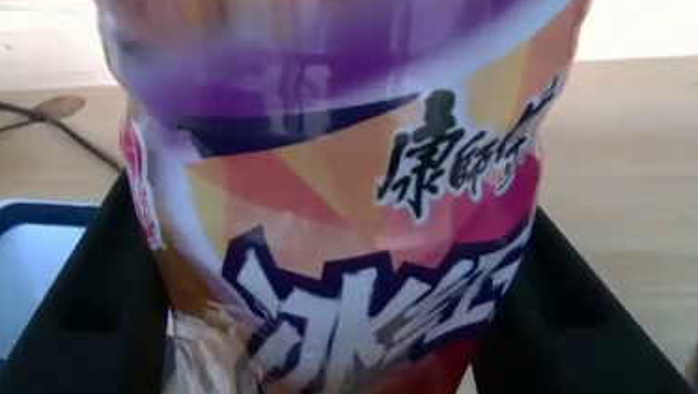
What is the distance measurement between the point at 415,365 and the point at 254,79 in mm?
48

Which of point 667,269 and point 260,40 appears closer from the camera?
point 260,40

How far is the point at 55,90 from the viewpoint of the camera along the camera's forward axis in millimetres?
528

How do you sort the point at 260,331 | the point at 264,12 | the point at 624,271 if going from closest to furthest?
the point at 264,12
the point at 260,331
the point at 624,271

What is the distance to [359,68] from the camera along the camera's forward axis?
6.2cm

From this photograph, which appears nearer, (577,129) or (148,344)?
(148,344)

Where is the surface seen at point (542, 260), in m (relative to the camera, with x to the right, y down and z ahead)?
(0.028, 0.009, 0.097)

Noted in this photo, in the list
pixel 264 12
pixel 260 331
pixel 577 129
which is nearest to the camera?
pixel 264 12

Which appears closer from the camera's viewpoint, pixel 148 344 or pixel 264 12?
pixel 264 12

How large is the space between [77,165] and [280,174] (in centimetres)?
40.9

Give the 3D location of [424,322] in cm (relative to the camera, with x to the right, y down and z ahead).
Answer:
(0.9, 1.6, 8.3)

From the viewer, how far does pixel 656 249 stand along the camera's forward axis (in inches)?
13.17

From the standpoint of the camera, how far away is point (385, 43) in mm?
61

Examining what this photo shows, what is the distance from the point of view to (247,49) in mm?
61

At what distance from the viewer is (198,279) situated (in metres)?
0.080

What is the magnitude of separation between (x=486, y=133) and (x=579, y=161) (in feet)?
1.145

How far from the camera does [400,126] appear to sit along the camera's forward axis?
0.217ft

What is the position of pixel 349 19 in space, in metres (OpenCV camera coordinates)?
(0.000, -0.017, 0.059)

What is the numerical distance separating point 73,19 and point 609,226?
1.412 feet

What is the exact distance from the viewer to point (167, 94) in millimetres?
66

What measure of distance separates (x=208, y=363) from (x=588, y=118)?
0.397m

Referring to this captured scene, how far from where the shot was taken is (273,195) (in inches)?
2.73
